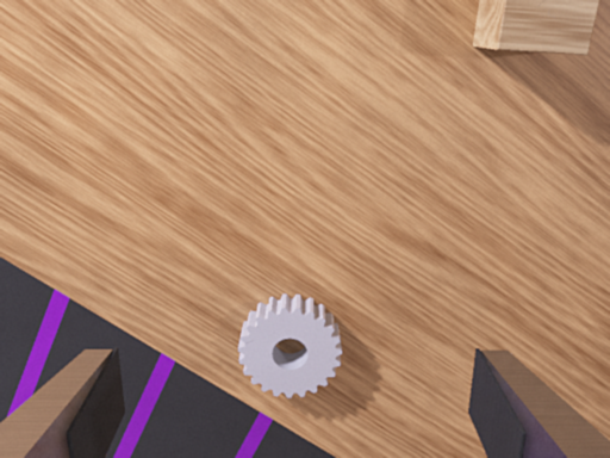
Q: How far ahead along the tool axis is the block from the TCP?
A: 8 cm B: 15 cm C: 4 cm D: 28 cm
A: A: 8 cm
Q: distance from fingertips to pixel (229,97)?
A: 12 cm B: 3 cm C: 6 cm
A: A: 12 cm
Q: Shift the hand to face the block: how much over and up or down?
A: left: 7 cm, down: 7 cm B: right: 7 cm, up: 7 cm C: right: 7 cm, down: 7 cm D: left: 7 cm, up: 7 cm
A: B: right: 7 cm, up: 7 cm
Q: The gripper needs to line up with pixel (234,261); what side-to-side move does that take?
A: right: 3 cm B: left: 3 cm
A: B: left: 3 cm
